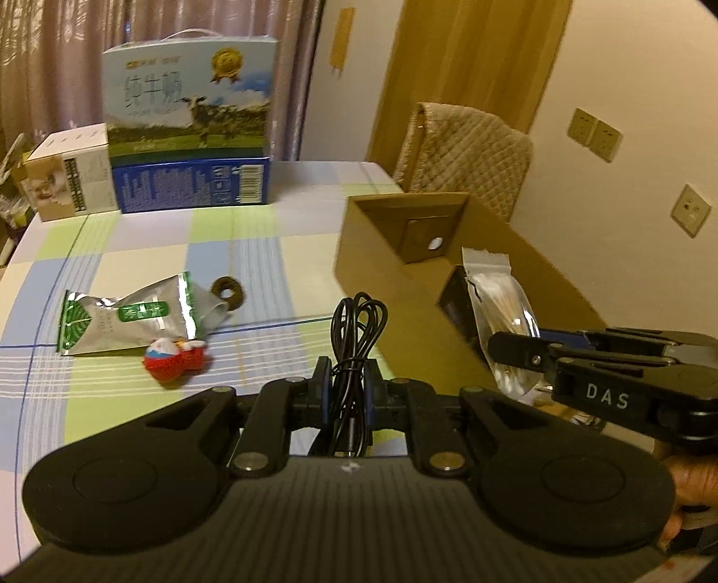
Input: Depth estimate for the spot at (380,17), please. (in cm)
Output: Roughly 64.5 centimetres from the viewpoint.
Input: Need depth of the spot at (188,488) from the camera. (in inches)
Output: 1.9 inches, roughly.
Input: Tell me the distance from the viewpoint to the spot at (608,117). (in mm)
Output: 584 millimetres or so.
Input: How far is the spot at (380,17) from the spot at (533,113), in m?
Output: Estimated: 0.531 metres.
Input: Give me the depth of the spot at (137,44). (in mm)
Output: 326 millimetres.
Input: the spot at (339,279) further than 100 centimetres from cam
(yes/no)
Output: no
